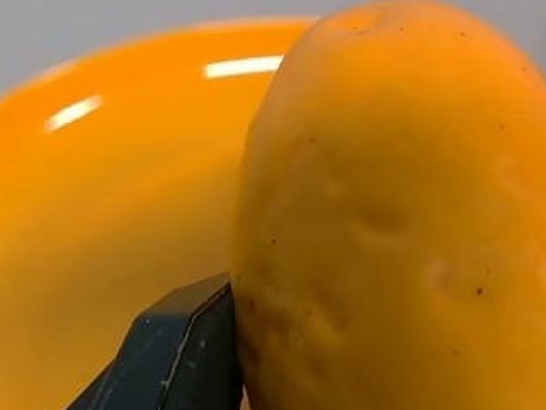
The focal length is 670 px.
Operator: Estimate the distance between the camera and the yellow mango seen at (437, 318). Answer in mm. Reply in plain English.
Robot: The yellow mango seen at (437, 318) is at a depth of 69 millimeters.
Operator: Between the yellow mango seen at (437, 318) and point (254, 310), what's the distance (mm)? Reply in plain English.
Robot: The straight-line distance between the yellow mango seen at (437, 318) and point (254, 310) is 25 millimeters.
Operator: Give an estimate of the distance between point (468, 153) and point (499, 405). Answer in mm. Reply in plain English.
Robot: The direct distance between point (468, 153) and point (499, 405) works out to 29 millimeters.
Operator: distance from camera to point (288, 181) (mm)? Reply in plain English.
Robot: From the viewpoint of this photo, point (288, 181) is 85 millimeters away.
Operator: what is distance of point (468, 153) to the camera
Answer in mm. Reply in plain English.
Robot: The estimated depth of point (468, 153) from the camera is 76 millimeters.
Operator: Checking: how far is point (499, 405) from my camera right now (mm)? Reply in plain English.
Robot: The z-distance from the camera to point (499, 405) is 64 millimeters.
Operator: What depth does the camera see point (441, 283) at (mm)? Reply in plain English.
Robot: In camera coordinates, point (441, 283) has a depth of 70 millimeters.
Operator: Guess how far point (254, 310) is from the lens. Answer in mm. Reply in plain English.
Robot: The image puts point (254, 310) at a depth of 85 millimeters.
